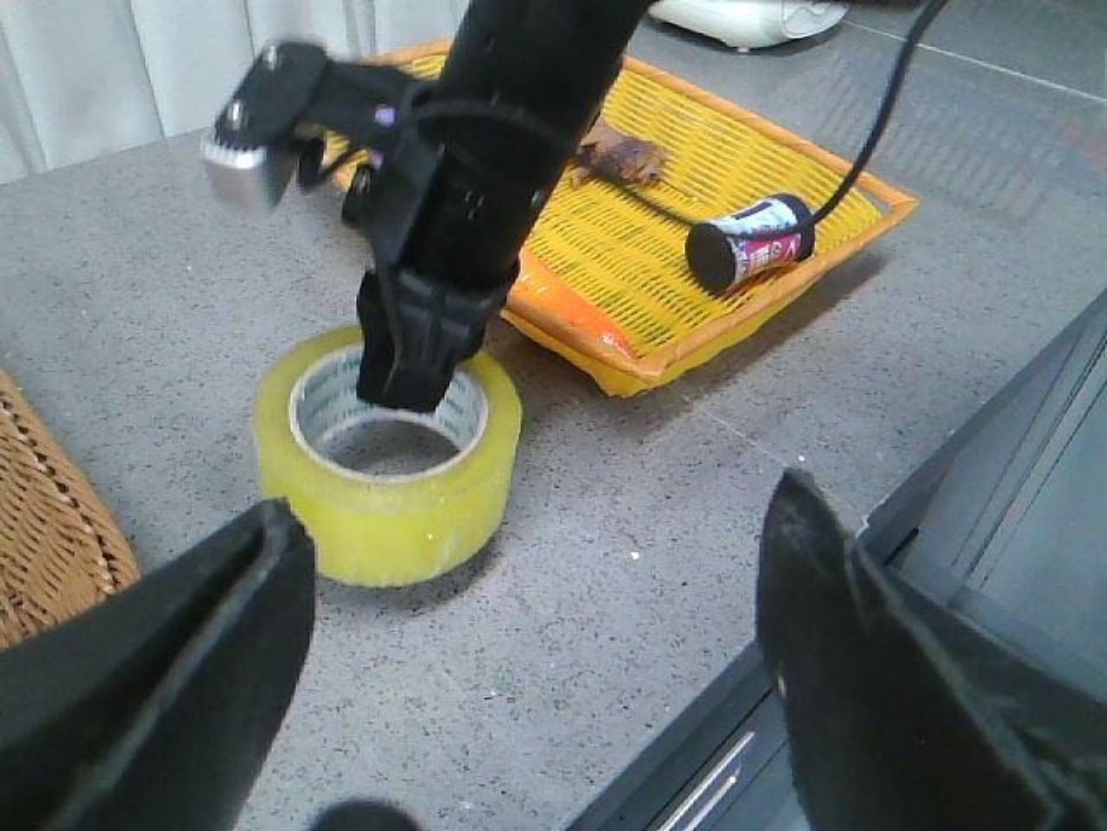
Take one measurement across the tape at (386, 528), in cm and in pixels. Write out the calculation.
True size ≈ 10.8 cm
Opposite edges: (255, 435), (509, 486)
Size in the image = sqrt((509 - 255)^2 + (486 - 435)^2) = 259 px
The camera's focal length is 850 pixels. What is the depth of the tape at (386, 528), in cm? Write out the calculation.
Distance = focal length * true size / size in the image = 850 * 10.8 / 259 = 35.4 cm
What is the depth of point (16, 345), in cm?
51.6
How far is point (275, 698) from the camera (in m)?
0.101
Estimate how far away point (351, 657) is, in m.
0.367
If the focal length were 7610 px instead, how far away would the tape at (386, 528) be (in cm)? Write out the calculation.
Distance = focal length * true size / size in the image = 7610 * 10.8 / 259 = 317.3 cm
